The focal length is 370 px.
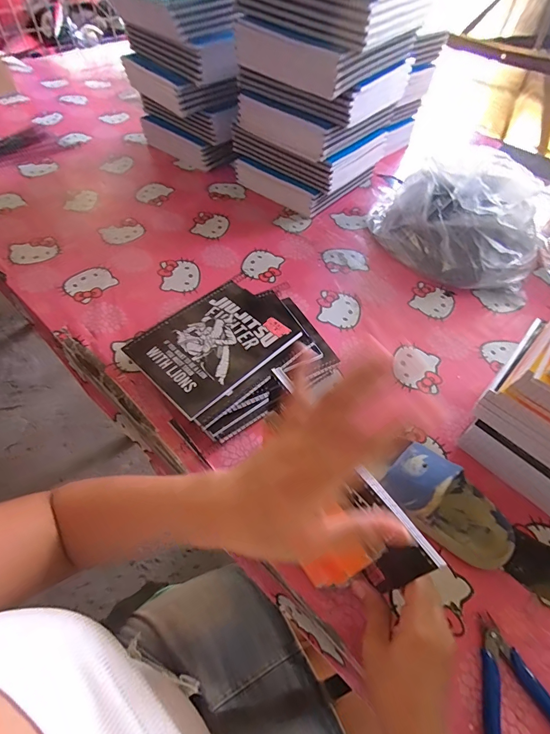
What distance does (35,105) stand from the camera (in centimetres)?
97.3

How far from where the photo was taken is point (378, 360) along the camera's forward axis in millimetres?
557

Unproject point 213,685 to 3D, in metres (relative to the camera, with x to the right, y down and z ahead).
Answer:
(-0.071, 0.366, 0.428)

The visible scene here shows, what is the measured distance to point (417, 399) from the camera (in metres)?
0.520

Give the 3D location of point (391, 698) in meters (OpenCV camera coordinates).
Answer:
(0.083, 0.237, 0.267)

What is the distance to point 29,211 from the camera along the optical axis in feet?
2.345

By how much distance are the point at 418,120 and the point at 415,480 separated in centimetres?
165.5

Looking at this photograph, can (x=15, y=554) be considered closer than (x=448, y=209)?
Yes

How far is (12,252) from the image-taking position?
2.152ft

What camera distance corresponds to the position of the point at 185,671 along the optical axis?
1.364 ft

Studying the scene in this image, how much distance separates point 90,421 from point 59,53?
1.324 m

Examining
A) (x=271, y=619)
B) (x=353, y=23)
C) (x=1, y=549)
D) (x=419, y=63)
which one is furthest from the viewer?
(x=419, y=63)

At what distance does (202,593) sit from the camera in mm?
514

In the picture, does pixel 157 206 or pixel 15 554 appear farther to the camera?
pixel 157 206

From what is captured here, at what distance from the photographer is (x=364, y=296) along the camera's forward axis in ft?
2.114

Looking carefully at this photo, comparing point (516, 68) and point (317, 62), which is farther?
point (516, 68)

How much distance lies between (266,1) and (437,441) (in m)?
0.751

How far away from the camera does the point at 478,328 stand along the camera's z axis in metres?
0.611

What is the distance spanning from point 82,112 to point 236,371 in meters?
1.052

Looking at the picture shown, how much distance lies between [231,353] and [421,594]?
13.06 inches

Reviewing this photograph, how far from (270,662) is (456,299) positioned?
2.005 ft

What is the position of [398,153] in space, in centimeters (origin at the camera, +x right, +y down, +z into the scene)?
(32.3, -55.6, 98.1)

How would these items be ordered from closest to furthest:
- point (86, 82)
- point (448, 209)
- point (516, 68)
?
point (448, 209) < point (86, 82) < point (516, 68)
